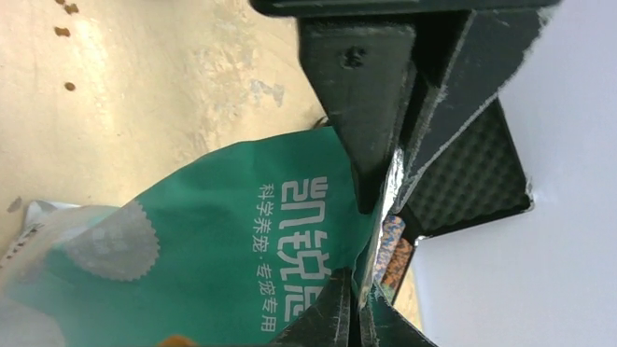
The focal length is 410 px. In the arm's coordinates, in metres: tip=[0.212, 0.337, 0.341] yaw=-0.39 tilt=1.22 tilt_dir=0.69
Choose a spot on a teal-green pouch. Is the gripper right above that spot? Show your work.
Teal-green pouch: pixel (201, 263)
Going straight down, the gripper lands at: (58, 297)
Gap right in the picture ≈ -0.024 m, ignoring height (the point only appears right of the landing spot because of the viewpoint)
Gap up in the picture ≈ 0.015 m
Picture right, in the arm's axes = (cos(yaw), sin(yaw)) = (cos(-0.39), sin(-0.39)) = (0.925, -0.380)
Picture up, in the arm's axes = (-sin(yaw), cos(yaw)) = (0.380, 0.925)
Move = gap right × picture right + gap up × picture up = -0.024 × (0.925, -0.380) + 0.015 × (0.380, 0.925) = (-0.017, 0.023) m
Target = tip + move = (0.212, 0.337) + (-0.017, 0.023) = (0.195, 0.360) m
Distance to move = √((-0.017)² + 0.023²) = 0.029 m
Lined up (within 0.02 m)? 0.029 ≥ 0.02, so no
